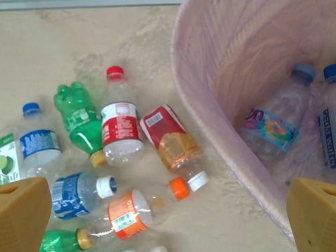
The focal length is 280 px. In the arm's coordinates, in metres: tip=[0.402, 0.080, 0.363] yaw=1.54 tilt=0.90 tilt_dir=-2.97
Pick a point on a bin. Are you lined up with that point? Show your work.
Bin: pixel (189, 64)
Going straight down, the gripper lands at: (227, 206)
Gap right in the picture ~ -0.004 m
Gap up in the picture ~ 0.085 m
Picture right, in the arm's axes = (cos(yaw), sin(yaw)) = (cos(1.54), sin(1.54)) = (0.031, 1.000)
Picture up, in the arm's axes = (-sin(yaw), cos(yaw)) = (-1.000, 0.031)
Move = gap right * picture right + gap up * picture up = -0.004 * (0.031, 1.000) + 0.085 * (-1.000, 0.031) = (-0.085, -0.001) m
Target = tip + move = (0.402, 0.080) + (-0.085, -0.001) = (0.317, 0.079) m
Length of the move = sqrt((-0.085)**2 + (-0.001)**2) = 0.085 m
Lined up (within 0.02 m)? 0.085 >= 0.02, so no
